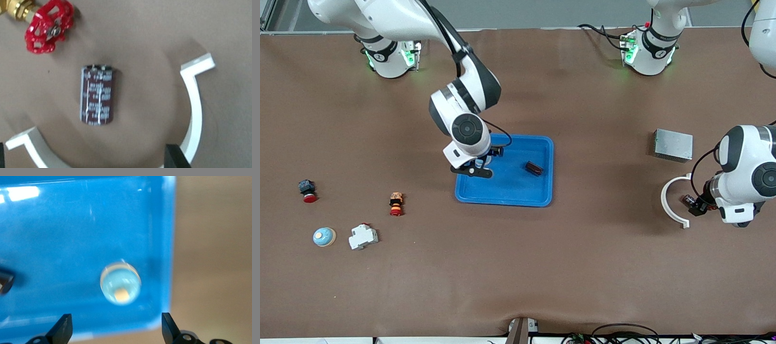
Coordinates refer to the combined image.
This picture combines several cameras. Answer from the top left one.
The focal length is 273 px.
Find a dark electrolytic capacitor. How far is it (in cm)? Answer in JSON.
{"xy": [99, 94], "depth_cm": 22.1}
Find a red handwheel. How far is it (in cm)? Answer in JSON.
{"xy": [55, 31], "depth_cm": 22.0}
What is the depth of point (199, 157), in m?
0.237
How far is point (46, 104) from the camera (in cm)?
26.5
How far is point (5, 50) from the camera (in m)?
0.267
